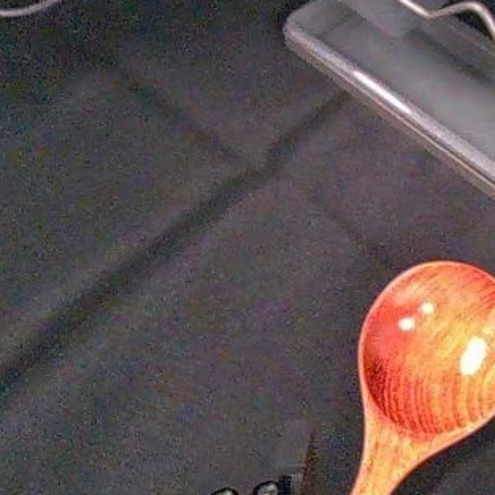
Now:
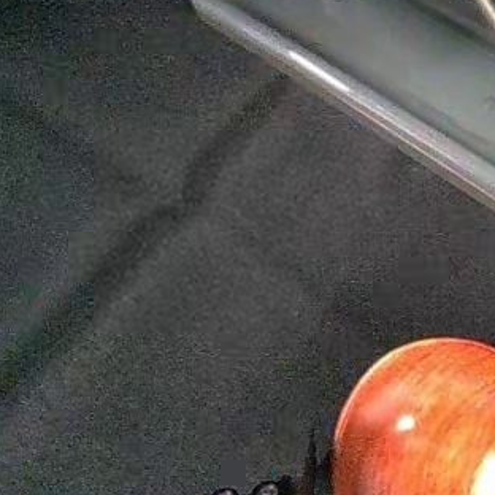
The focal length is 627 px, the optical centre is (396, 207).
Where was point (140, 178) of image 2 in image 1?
[235, 149]
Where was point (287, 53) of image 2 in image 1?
[352, 72]
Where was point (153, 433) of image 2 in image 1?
[227, 322]
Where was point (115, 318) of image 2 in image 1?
[207, 241]
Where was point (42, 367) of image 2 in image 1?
[150, 269]
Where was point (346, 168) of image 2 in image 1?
[386, 158]
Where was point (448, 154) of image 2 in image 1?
[461, 150]
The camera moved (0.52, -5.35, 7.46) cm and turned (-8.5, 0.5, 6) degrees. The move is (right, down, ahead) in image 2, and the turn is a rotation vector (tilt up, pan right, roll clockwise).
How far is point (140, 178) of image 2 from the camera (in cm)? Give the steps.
Match in image 1: (235, 149)
Lens distortion: small
Corrected for the turn = (235, 149) rotated by (8.5, -0.5, -6) degrees = (215, 71)
Disparity in y = 71 − 178 = -107 px
Pixels from centre = 71 − 207 = -136 px
Depth = (focal length × move down − pixels from centre × move ahead) ÷ disparity = (627 × (-5.35) − (-136) × 7.46) ÷ (-107) = (-3354.45 − (-1014.56)) ÷ (-107) = -2339.89 ÷ (-107) = 21.9 cm
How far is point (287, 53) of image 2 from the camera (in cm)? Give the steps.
Match in image 1: (352, 72)
Lens distortion: small
Corrected for the turn = (352, 72) rotated by (8.5, -0.5, -6) degrees = (325, -23)
Disparity in y = -23 − 53 = -76 px
Pixels from centre = -23 − 207 = -230 px
Depth = (focal length × move down − pixels from centre × move ahead) ÷ disparity = (627 × (-5.35) − (-230) × 7.46) ÷ (-76) = (-3354.45 − (-1715.8)) ÷ (-76) = -1638.65 ÷ (-76) = 21.6 cm
